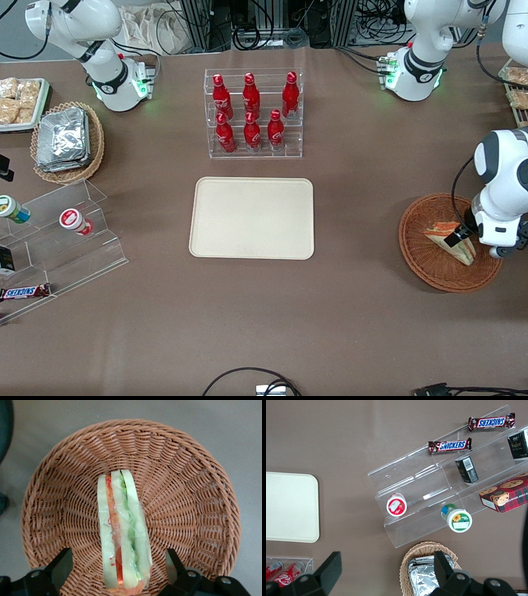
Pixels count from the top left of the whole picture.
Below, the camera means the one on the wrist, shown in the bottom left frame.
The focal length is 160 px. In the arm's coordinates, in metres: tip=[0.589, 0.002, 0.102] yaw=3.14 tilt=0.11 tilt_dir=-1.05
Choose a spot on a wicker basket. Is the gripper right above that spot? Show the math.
Wicker basket: pixel (192, 481)
Where the gripper would land: (120, 550)
Gap right in the picture ≈ 0.097 m
Gap up in the picture ≈ 0.072 m
Picture right, in the arm's axes = (cos(yaw), sin(yaw)) = (cos(3.14), sin(3.14)) = (-1.000, 0.002)
Picture up, in the arm's axes = (-sin(yaw), cos(yaw)) = (-0.002, -1.000)
Move = gap right × picture right + gap up × picture up = 0.097 × (-1.000, 0.002) + 0.072 × (-0.002, -1.000) = (-0.097, -0.072) m
Goal = tip + move = (0.589, 0.002) + (-0.097, -0.072) = (0.492, -0.070) m
Distance to move = √((-0.097)² + (-0.072)²) = 0.121 m
Lined up (within 0.02 m)? 0.121 ≥ 0.02, so no
